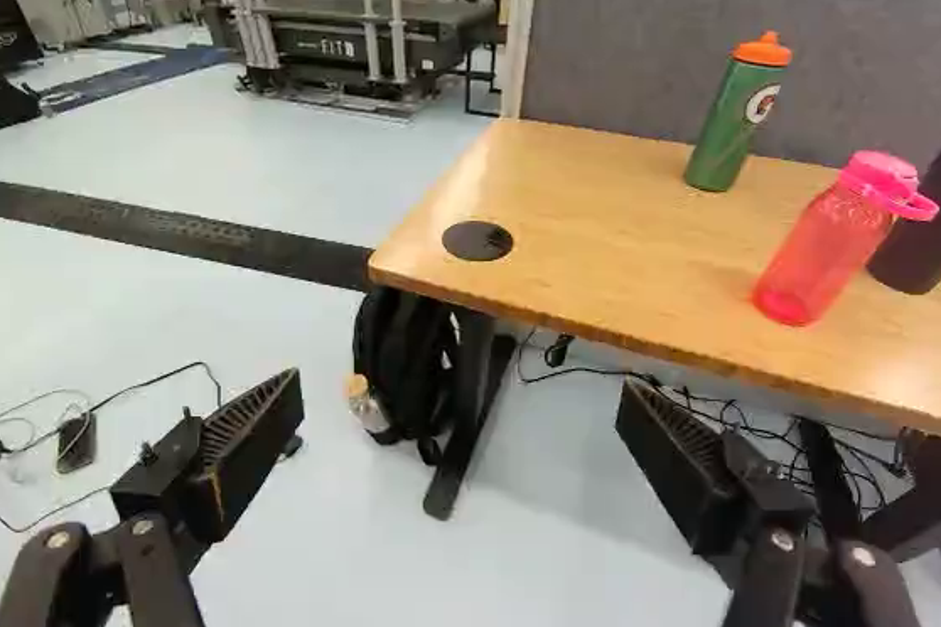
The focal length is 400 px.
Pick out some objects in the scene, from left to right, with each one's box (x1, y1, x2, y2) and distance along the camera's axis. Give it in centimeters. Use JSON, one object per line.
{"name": "black backpack", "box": [352, 287, 459, 465], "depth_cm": 85.3}
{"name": "green sports bottle", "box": [685, 30, 793, 192], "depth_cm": 55.7}
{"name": "pink water bottle", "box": [752, 152, 938, 325], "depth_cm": 36.1}

